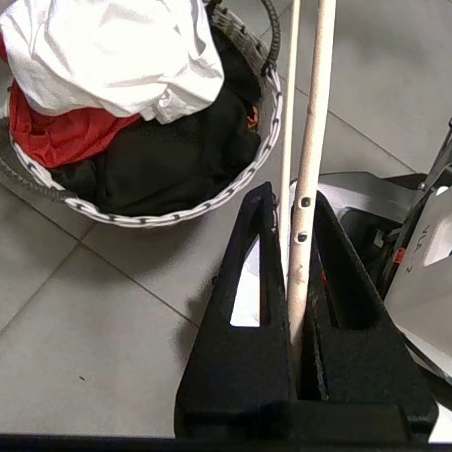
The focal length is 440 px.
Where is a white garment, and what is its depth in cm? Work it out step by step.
Pixel: (104, 29)
Edge pixels: (5, 45), (214, 45)
Size in the image = 214 - 5 = 209 px
True size ≈ 24.2 cm
Distance from the camera = focal length * true size / size in the image = 440 * 24.2 / 209 = 50.9 cm
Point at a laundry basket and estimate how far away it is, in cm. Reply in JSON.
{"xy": [35, 175], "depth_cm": 53.3}
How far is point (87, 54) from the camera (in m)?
0.475
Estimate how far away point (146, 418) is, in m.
0.773
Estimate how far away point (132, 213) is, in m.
0.548
